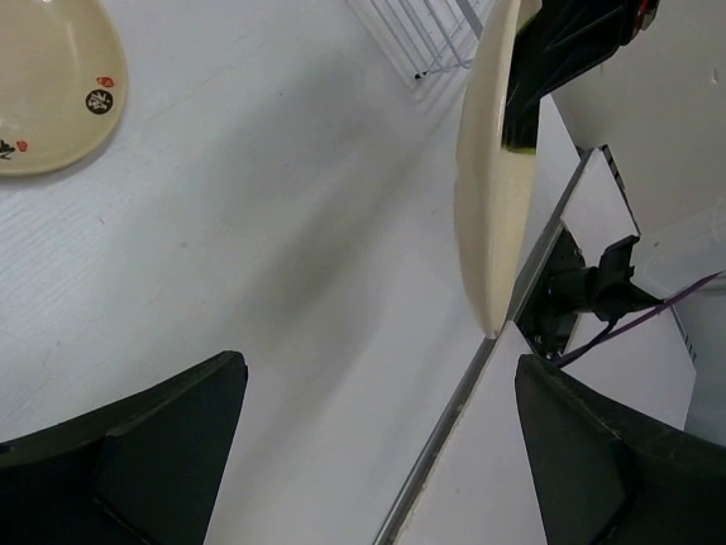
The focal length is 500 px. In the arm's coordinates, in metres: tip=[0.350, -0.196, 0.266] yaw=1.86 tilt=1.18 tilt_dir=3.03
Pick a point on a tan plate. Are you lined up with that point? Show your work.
Tan plate: pixel (63, 63)
Going straight down, the gripper lands at: (135, 368)
Gap right in the image ~ -0.057 m
Gap up in the image ~ 0.194 m
Image right, in the arm's axes = (cos(yaw), sin(yaw)) = (cos(1.86), sin(1.86)) = (-0.285, 0.958)
Image up, in the arm's axes = (-sin(yaw), cos(yaw)) = (-0.958, -0.285)
Move = gap right * image right + gap up * image up = -0.057 * (-0.285, 0.958) + 0.194 * (-0.958, -0.285) = (-0.170, -0.110) m
Target = tip + move = (0.350, -0.196) + (-0.170, -0.110) = (0.180, -0.306) m
Distance to move = sqrt((-0.170)**2 + (-0.110)**2) = 0.202 m
Lined up (within 0.02 m)? 0.202 >= 0.02, so no
